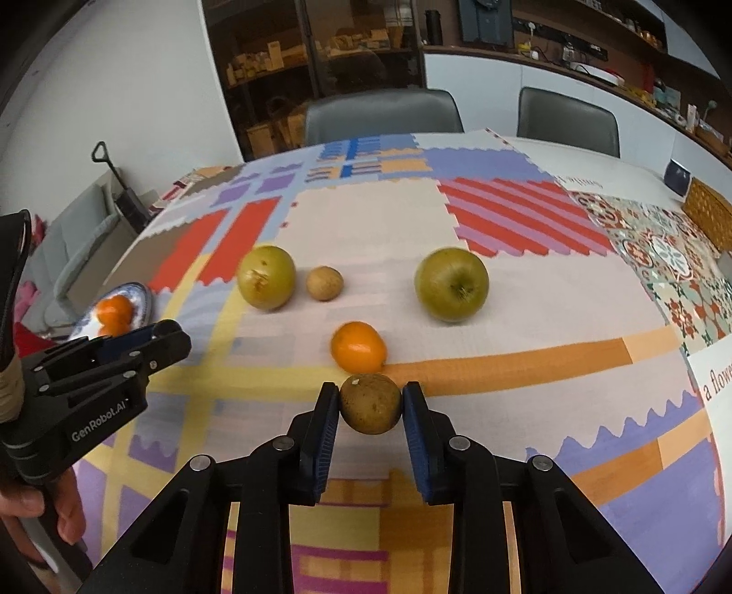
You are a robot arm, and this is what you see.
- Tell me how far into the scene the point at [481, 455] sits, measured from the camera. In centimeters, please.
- 6.6 cm.
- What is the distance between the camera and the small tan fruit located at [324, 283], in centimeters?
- 20.1 cm.
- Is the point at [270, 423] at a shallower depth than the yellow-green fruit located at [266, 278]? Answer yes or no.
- Yes.
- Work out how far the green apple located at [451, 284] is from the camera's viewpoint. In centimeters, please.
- 16.1 cm.
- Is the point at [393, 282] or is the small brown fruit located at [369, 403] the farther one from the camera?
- The point at [393, 282].
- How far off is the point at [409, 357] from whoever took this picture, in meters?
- 0.175 m.
